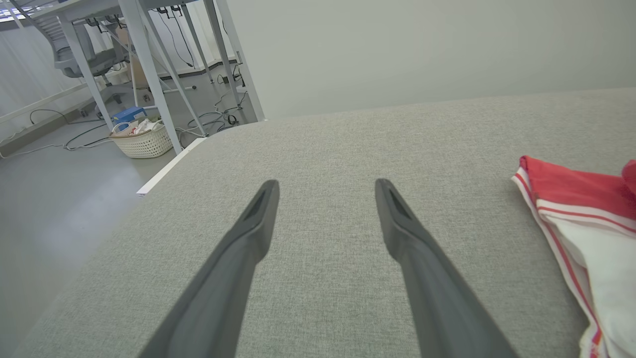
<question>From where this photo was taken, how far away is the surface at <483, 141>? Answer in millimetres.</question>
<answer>295 mm.</answer>
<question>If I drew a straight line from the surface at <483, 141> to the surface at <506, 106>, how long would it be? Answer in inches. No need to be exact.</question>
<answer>5 in.</answer>
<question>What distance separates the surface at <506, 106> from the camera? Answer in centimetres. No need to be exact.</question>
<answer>37 cm.</answer>
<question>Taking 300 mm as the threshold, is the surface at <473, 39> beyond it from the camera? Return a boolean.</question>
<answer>True</answer>
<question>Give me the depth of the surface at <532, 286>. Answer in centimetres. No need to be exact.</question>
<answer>17 cm.</answer>
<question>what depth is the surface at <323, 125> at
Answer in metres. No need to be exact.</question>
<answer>0.42 m.</answer>
